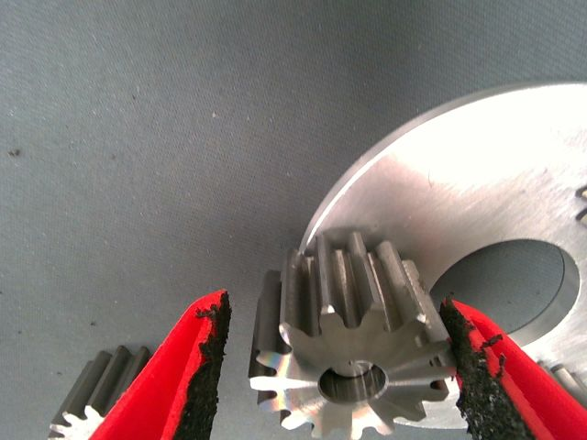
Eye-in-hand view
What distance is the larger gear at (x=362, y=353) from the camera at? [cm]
I'd estimate 7.8 cm.
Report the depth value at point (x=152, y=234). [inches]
4.5 in.
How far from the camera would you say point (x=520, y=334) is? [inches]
Its depth is about 5.3 in.
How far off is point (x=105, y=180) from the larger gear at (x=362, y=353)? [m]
Approximately 0.086 m.
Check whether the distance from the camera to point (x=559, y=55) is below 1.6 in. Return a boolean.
false
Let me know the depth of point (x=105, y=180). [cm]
About 10.4 cm from the camera.
